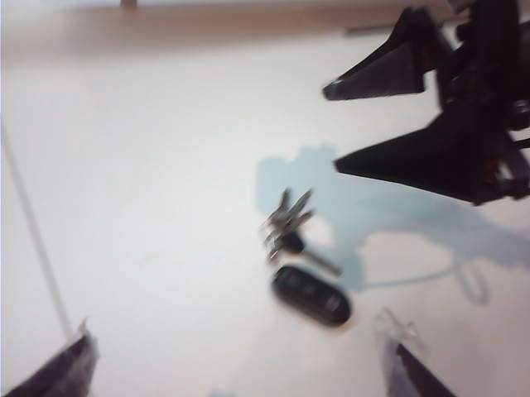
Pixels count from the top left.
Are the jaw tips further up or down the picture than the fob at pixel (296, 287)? down
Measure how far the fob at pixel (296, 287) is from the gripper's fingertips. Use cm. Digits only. 22
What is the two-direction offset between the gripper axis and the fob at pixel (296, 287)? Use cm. right 3, down 13
